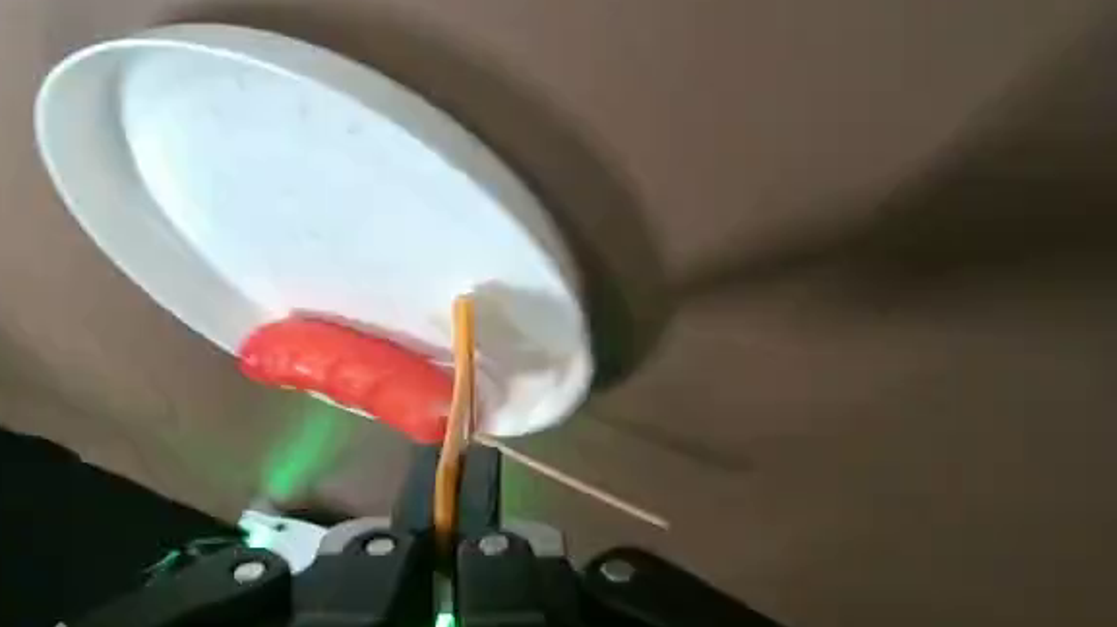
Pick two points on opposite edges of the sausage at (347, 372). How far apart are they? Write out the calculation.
Actual span ≈ 2.9 cm
Opposite edges: (335, 405), (363, 331)
Apparent span = √((363 - 335)² + (405 - 331)²) = 79 px
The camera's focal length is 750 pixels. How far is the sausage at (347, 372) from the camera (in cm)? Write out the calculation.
Distance from the camera = focal length · actual span / apparent span = 750 · 2.9 / 79 = 27.5 cm
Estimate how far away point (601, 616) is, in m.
0.099
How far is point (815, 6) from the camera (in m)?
0.131
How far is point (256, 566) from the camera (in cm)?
10.3
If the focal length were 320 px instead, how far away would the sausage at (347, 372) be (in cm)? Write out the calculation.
Distance from the camera = focal length · actual span / apparent span = 320 · 2.9 / 79 = 11.7 cm
